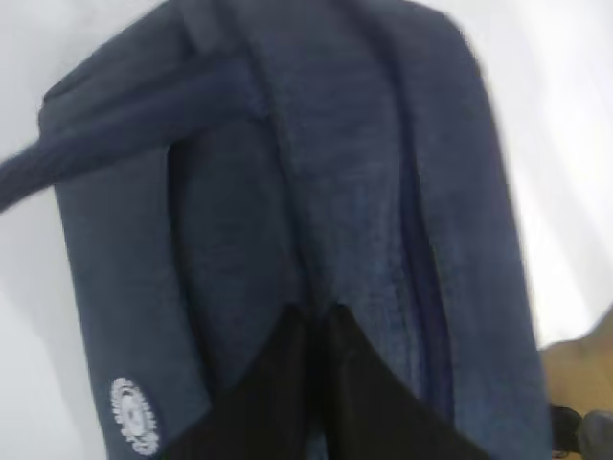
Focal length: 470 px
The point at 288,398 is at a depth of 7.8 cm.
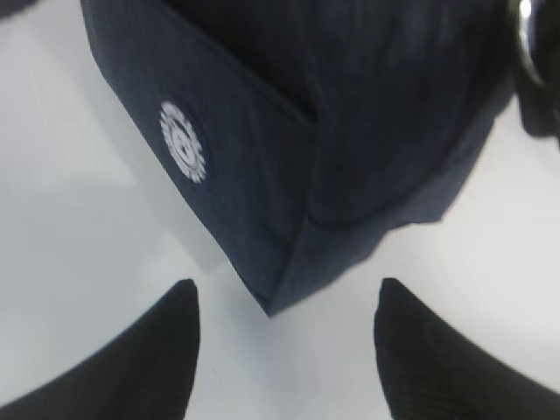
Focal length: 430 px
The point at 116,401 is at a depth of 6.6 cm.
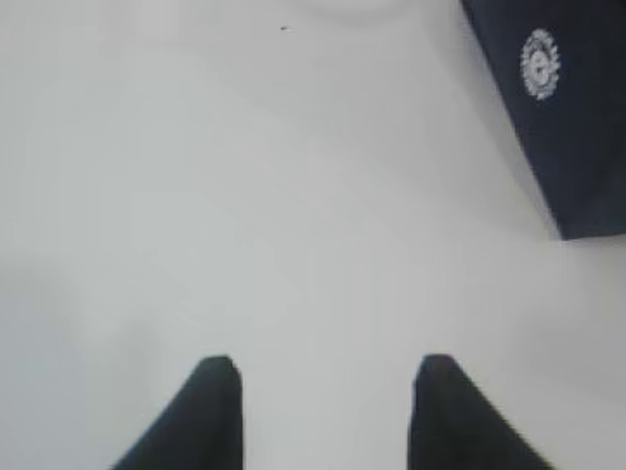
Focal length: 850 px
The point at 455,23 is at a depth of 43.8 cm.
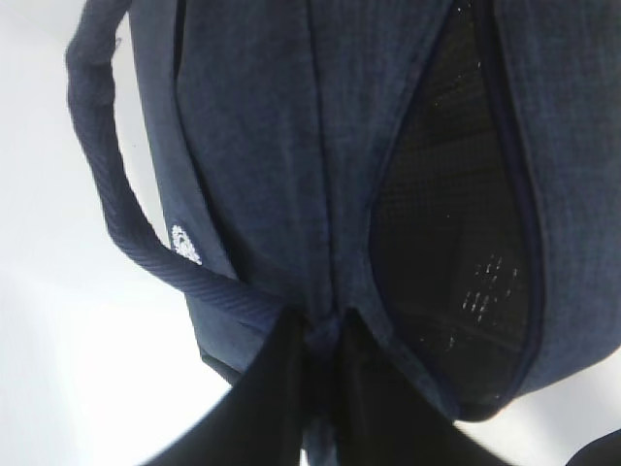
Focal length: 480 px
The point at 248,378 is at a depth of 8.5 cm.
